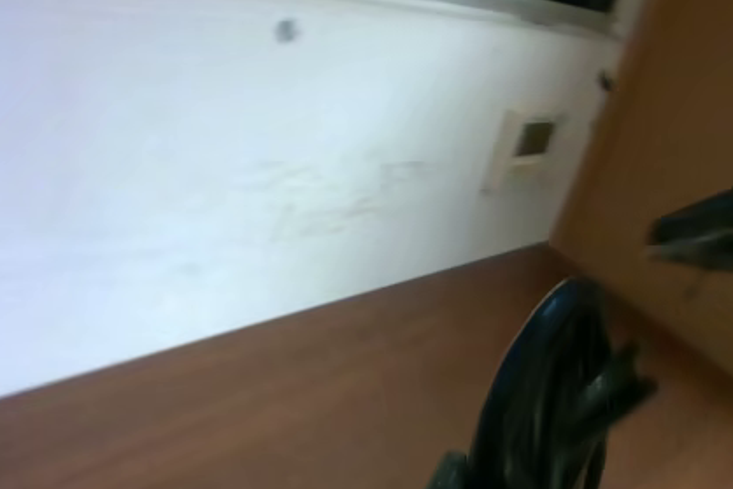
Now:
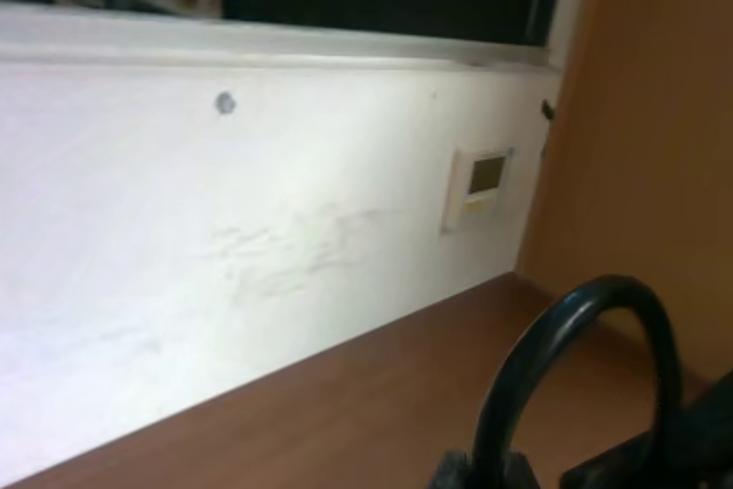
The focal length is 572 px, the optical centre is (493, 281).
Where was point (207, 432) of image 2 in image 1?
[232, 361]
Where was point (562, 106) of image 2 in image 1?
[621, 77]
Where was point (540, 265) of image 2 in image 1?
[575, 238]
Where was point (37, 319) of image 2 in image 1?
[82, 228]
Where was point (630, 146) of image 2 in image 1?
[685, 127]
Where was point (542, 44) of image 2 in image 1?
[607, 10]
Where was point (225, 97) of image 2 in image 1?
[288, 24]
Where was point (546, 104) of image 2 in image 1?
[604, 73]
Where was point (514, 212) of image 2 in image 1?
[556, 182]
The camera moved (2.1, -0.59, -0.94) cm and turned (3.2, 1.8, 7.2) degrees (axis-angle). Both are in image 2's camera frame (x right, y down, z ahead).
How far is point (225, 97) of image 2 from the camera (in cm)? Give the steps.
Match in image 1: (288, 24)
Lens distortion: small
Corrected for the turn = (288, 24) rotated by (-3.2, -1.8, -7.2) degrees = (244, 87)
Parallax in x = 244 − 225 = 19 px
Pixels from centre = 244 − 493 = -249 px
Depth = (focal length × move right − pixels from centre × move ahead) ÷ parallax = (572 × 2.1 − (-249) × (-0.94)) ÷ 19 = (1201.2 − 234.06) ÷ 19 = 967.14 ÷ 19 = 50.9 cm
